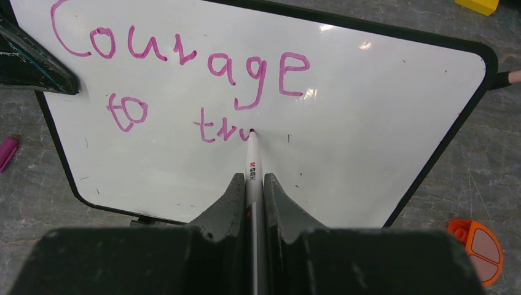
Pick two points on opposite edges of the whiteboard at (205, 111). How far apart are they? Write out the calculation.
Physical span ≈ 30.3 cm
Opposite edges: (43, 106), (464, 120)
Span in the image = √((464 − 43)² + (120 − 106)²) = 421 px
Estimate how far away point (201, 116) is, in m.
0.192
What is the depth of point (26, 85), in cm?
17.9
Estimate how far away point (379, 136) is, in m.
0.186
